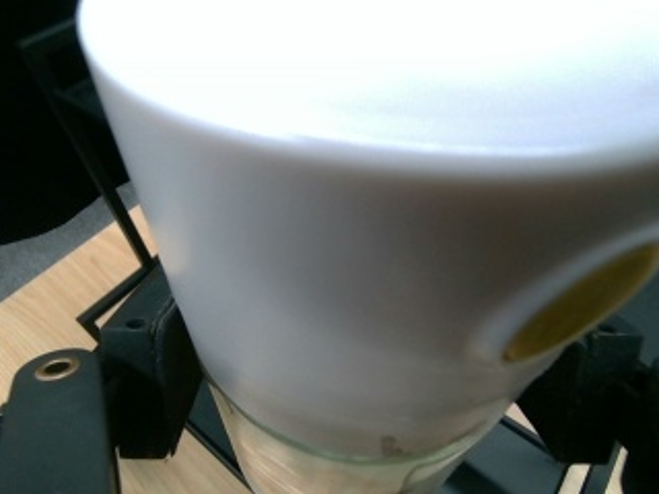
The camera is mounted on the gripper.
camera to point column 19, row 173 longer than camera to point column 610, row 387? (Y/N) Y.
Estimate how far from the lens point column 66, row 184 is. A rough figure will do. 126 centimetres.
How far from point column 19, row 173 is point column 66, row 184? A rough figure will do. 13 centimetres
